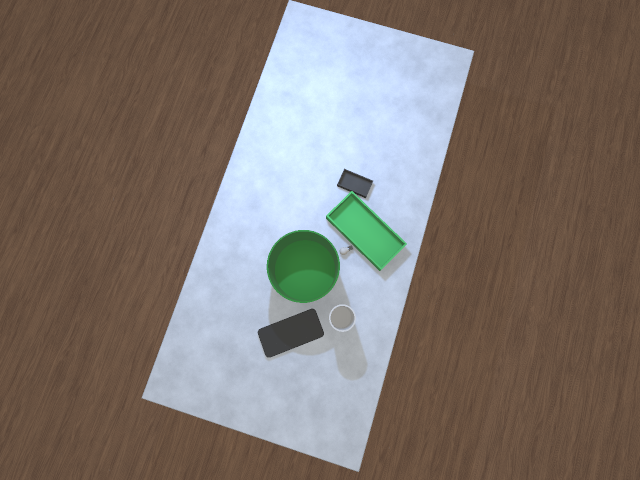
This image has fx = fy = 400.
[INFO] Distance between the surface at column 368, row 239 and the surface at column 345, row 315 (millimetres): 198 mm
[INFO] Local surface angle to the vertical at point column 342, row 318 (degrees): 90 deg
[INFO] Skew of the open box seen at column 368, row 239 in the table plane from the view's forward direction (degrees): 44 deg
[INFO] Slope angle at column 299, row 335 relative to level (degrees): 0 deg
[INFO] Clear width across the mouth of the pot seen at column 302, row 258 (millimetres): 158 mm
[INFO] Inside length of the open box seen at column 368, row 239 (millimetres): 182 mm
